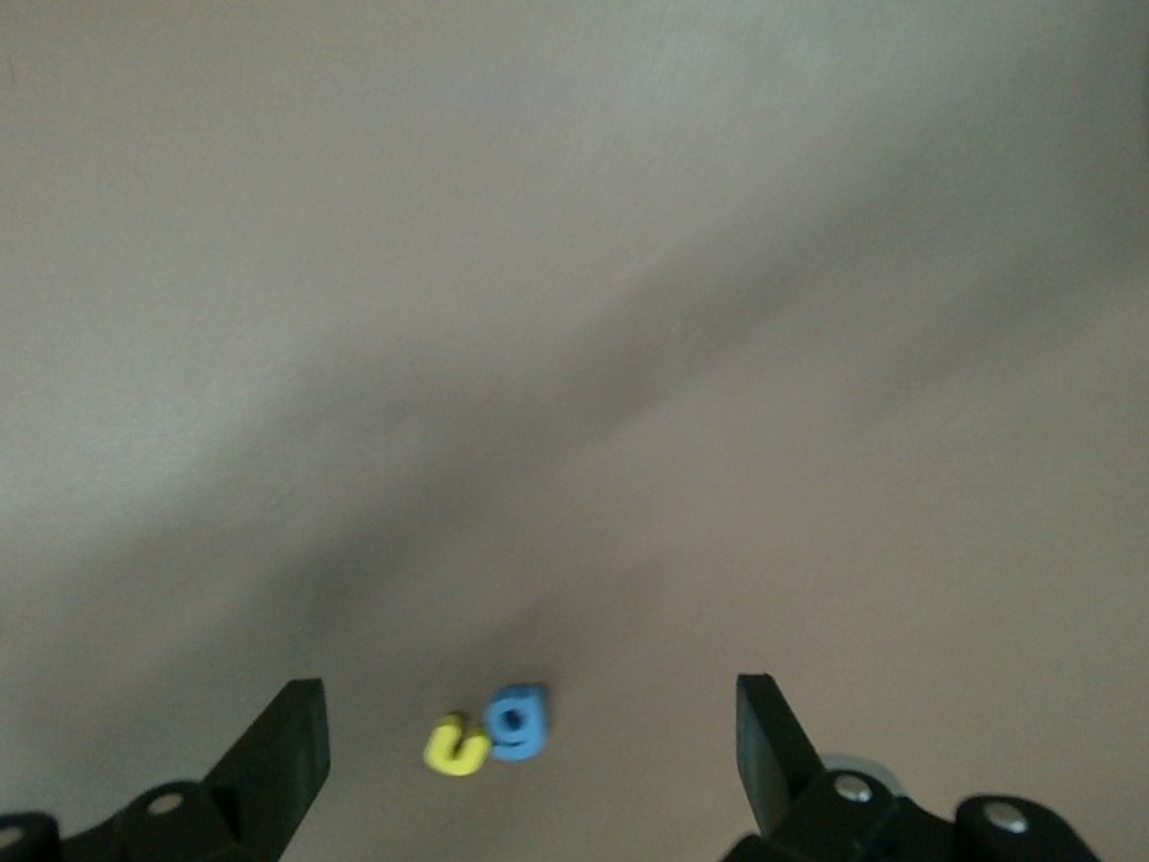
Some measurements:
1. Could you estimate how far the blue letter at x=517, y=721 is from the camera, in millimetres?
308 mm
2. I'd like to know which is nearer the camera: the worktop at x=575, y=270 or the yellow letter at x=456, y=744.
the worktop
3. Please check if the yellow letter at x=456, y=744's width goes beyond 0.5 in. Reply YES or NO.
YES
